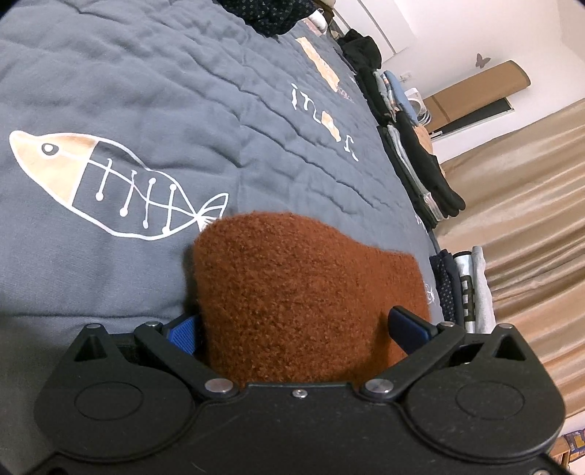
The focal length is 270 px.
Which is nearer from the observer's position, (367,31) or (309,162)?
(309,162)

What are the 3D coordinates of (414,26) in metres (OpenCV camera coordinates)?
(0.743, -1.409, 1.258)

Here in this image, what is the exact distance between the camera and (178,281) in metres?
0.120

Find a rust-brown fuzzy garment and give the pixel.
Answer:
(303, 296)

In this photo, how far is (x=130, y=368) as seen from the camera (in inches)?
2.37

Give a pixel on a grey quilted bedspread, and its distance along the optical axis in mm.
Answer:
(139, 95), 131 mm

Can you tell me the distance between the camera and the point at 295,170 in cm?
26.4

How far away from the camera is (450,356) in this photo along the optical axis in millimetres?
77

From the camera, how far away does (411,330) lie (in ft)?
0.349

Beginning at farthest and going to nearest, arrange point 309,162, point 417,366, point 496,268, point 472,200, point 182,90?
point 472,200 → point 496,268 → point 309,162 → point 182,90 → point 417,366

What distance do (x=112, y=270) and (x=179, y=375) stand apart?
0.059 meters

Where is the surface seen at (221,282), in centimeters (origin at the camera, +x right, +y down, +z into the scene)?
(-3.3, 1.7, 10.9)

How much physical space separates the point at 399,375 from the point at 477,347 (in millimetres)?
38

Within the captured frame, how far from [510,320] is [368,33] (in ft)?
6.086

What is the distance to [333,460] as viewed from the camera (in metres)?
0.039

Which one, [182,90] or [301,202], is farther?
[301,202]

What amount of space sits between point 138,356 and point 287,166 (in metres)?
0.213

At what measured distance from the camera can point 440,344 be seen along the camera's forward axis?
79 millimetres

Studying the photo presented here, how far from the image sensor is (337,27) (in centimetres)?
122.3
